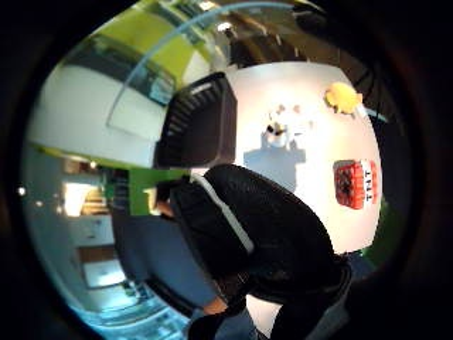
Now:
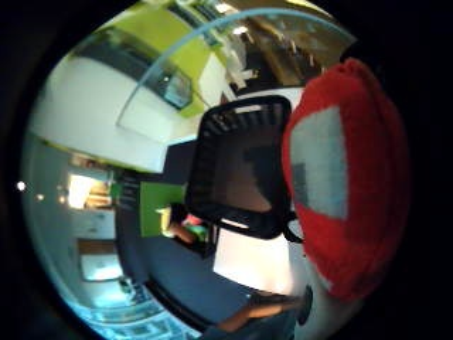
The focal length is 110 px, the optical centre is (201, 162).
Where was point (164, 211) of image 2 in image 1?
[151, 191]
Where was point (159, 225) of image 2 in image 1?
[147, 206]
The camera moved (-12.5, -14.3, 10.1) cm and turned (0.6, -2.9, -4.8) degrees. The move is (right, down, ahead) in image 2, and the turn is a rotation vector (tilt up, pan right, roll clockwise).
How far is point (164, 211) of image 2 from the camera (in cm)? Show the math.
Same point in image 1: (151, 191)
Lens distortion: too large to triangulate
Depth ≈ 72.5 cm
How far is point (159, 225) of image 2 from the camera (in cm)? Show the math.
Same point in image 1: (147, 206)
Lens distortion: too large to triangulate
Depth ≈ 71.5 cm
